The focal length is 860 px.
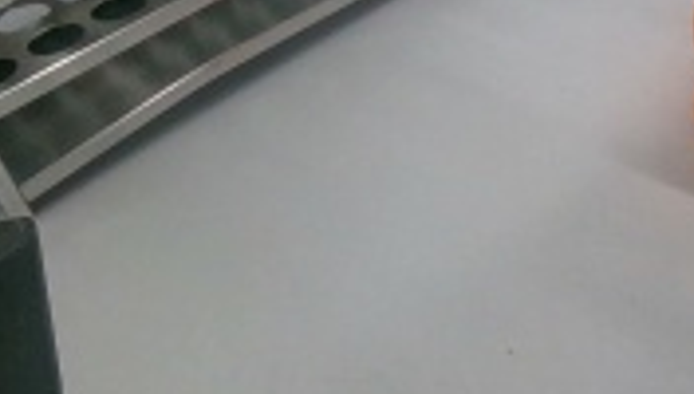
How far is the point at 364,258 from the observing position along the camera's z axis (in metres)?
0.241

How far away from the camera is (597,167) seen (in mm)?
251

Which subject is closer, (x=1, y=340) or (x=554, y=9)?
(x=1, y=340)

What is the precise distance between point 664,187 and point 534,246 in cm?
4.3

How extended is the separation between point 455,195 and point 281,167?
59mm

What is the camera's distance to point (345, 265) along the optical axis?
0.786ft

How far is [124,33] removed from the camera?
27.6 centimetres

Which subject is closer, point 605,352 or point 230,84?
point 605,352

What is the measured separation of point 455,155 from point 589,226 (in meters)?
0.052

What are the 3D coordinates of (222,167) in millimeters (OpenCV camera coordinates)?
(-40, -9, 285)

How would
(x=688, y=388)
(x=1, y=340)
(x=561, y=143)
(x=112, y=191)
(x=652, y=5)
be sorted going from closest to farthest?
(x=1, y=340) < (x=688, y=388) < (x=561, y=143) < (x=112, y=191) < (x=652, y=5)

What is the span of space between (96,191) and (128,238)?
0.099 feet

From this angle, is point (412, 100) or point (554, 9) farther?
point (554, 9)

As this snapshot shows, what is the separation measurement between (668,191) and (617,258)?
0.099 feet

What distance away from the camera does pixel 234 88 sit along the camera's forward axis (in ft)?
1.046

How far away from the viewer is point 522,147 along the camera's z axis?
26.5 centimetres

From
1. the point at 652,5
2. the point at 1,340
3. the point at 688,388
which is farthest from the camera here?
the point at 652,5

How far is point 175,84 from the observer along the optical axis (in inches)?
11.73

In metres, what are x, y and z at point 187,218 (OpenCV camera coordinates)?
(-0.049, 0.007, 0.268)

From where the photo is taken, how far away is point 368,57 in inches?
12.58

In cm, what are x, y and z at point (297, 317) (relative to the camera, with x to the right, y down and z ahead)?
(-1.3, 3.2, 22.8)

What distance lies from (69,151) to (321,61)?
3.82 inches

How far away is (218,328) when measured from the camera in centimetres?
23.0
